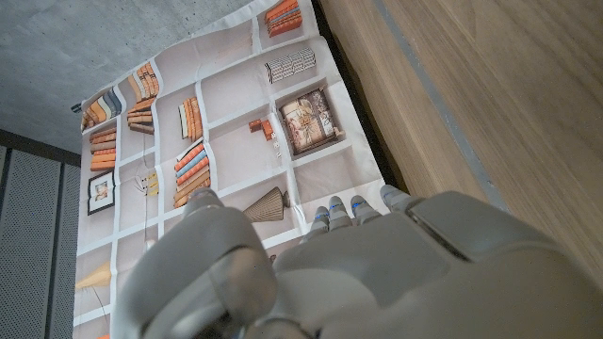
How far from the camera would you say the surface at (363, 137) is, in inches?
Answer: 19 inches
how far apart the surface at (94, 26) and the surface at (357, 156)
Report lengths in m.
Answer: 1.06 metres
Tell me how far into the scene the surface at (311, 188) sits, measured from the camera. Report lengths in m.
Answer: 0.47 metres
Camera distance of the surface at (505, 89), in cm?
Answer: 16 centimetres
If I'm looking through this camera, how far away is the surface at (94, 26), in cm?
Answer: 78 centimetres
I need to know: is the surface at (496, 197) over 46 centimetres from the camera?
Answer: nope
